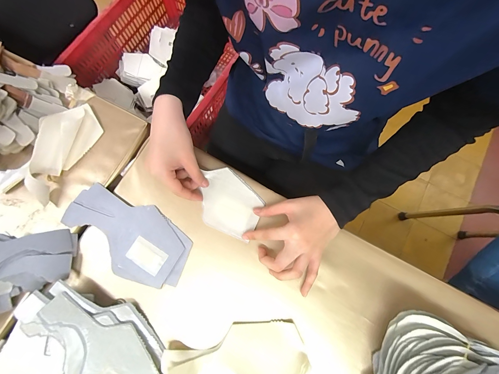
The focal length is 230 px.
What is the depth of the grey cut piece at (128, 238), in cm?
35.6
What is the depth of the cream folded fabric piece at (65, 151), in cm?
37.4
